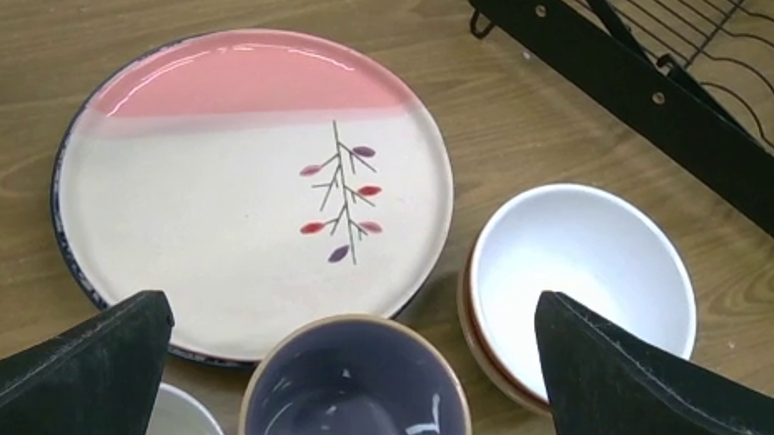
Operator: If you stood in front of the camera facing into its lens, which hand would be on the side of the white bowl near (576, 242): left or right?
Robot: left
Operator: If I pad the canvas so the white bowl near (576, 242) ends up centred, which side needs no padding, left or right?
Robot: left
